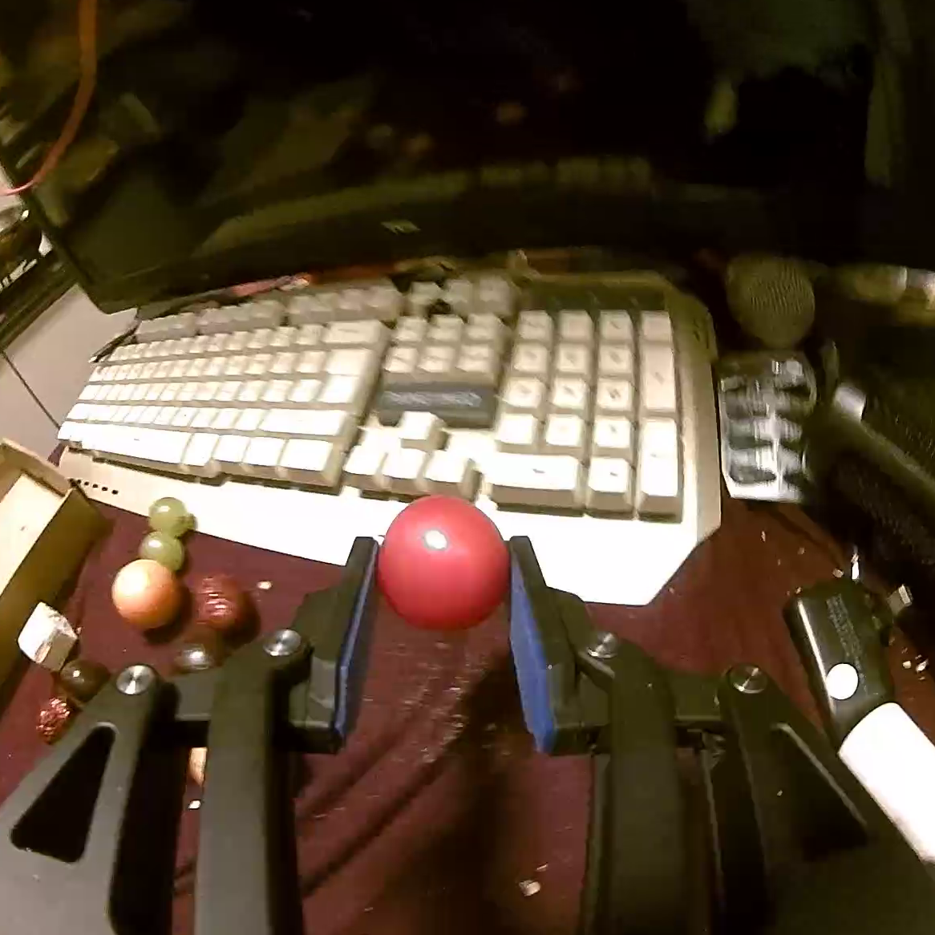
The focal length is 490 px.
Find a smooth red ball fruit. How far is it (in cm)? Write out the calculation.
Position in the image: (445, 560)
Edges: (396, 518), (490, 612)
Size in pixels = sqrt((490 - 396)**2 + (612 - 518)**2) = 133 px
True size ~ 3.0 cm
Depth = focal length * true size / size in pixels = 490 * 3.0 / 133 = 11.1 cm
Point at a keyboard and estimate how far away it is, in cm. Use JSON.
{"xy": [556, 404], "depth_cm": 19.5}
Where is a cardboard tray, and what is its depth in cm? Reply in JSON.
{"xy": [18, 520], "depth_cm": 28.4}
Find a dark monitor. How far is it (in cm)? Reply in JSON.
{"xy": [633, 78], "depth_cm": 16.2}
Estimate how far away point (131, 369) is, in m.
0.32
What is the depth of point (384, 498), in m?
0.21
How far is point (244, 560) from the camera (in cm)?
21.4
